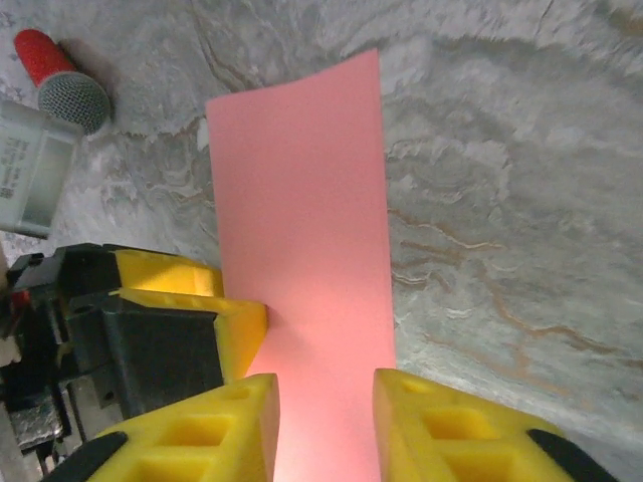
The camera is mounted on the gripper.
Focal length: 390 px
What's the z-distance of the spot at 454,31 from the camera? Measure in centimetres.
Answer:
about 11.3 cm
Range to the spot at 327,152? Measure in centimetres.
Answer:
about 15.6 cm
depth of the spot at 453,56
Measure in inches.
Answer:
about 4.5 in
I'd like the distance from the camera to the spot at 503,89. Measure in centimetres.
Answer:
about 10.5 cm
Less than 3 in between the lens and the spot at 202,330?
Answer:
nope
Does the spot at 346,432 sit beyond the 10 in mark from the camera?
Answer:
nope
